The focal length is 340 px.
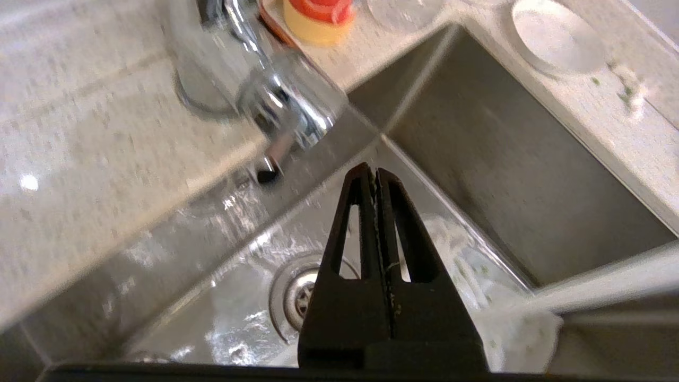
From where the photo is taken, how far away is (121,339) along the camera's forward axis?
336mm

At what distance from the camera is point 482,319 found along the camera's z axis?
18.24 inches

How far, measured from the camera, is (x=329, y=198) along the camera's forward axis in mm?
475

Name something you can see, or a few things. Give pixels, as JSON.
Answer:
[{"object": "sink", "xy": [504, 159]}]

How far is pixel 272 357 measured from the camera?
382mm
